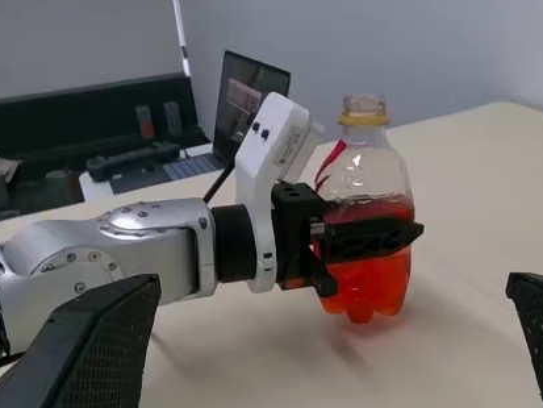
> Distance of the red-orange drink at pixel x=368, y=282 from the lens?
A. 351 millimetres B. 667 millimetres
A
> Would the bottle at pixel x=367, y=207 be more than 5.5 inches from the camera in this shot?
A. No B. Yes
B
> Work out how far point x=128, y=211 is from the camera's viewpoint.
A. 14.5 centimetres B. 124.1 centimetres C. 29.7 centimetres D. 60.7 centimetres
C
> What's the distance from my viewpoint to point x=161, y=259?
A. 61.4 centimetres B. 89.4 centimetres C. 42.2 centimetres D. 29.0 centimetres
D
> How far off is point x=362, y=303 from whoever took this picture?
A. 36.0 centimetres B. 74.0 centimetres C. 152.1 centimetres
A
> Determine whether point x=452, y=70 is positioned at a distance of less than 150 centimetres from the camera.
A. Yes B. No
A
